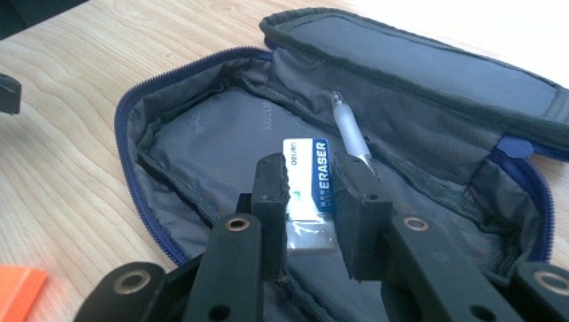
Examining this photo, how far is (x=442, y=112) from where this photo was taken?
0.155 metres

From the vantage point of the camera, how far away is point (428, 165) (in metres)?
0.167

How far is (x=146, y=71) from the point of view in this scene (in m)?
0.258

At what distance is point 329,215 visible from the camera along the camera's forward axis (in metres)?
0.093

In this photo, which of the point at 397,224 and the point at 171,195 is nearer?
the point at 397,224

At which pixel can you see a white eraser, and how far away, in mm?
[316, 161], 108 mm

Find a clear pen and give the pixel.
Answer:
(349, 133)

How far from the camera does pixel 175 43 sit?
0.921ft

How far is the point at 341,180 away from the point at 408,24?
24.4 centimetres

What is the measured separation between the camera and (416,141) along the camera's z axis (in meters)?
0.168

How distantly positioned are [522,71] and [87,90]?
0.330m

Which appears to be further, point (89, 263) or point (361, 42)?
point (361, 42)

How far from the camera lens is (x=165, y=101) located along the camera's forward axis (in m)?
0.189

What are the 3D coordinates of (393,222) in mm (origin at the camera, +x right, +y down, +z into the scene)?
(27, 15, 71)

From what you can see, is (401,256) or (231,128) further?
(231,128)

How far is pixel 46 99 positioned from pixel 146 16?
0.137 metres

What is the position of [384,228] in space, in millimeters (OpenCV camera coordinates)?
(25, 17, 74)

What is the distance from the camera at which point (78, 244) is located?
0.548 feet

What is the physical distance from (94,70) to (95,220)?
0.162 meters
